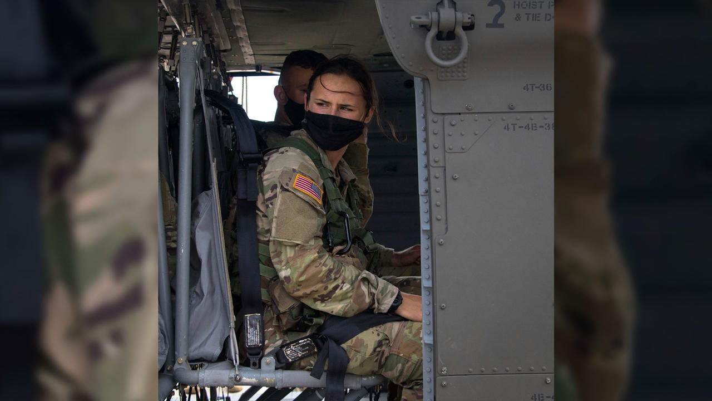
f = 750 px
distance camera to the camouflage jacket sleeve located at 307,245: 182 cm
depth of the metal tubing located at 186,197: 180 cm
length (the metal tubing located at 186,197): 82 cm
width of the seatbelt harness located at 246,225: 5 cm
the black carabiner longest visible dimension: 11 cm
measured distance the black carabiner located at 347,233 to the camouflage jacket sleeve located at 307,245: 20 cm
